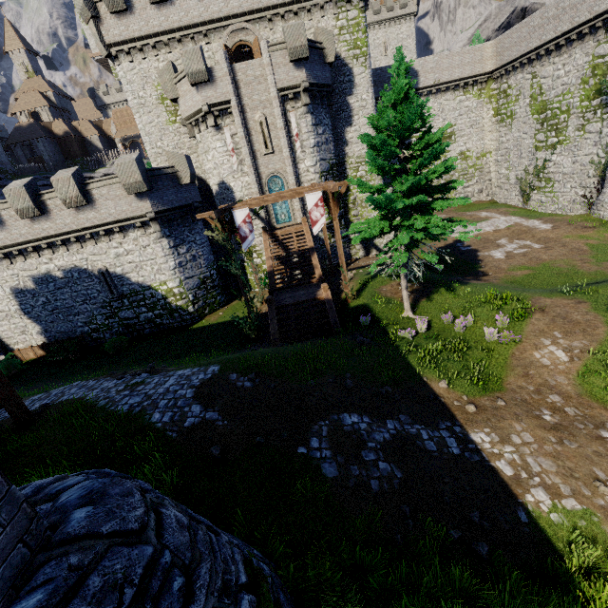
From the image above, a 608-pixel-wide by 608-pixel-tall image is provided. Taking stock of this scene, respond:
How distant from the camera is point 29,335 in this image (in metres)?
23.0

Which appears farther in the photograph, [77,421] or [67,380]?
[67,380]

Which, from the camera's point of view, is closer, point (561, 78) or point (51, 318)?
point (51, 318)

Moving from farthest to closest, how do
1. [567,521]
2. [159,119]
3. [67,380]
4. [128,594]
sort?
[159,119] → [67,380] → [567,521] → [128,594]

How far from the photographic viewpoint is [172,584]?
10.3ft

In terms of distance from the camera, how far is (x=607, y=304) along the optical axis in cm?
1273

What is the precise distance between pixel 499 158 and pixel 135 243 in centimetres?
3816

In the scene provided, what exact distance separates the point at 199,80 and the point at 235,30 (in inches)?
253

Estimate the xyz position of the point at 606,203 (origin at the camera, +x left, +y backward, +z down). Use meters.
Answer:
(-22.57, -22.67, -7.47)

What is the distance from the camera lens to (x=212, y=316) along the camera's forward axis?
23938 millimetres

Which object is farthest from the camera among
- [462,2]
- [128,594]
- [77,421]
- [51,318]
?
[462,2]

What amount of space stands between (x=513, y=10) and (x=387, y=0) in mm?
23555

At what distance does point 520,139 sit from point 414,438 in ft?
117

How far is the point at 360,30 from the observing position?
23.6 meters

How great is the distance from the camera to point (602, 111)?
22703mm

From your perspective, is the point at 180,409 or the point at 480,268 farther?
the point at 480,268

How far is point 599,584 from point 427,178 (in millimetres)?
12578

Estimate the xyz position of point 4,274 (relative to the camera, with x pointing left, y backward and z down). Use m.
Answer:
(20.95, -21.25, -2.09)

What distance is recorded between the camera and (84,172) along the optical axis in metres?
51.9

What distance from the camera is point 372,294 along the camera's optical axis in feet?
58.9

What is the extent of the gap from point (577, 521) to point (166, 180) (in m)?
24.4

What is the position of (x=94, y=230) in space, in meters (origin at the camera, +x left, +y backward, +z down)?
(13.92, -20.20, -4.89)

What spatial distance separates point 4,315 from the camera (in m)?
22.3
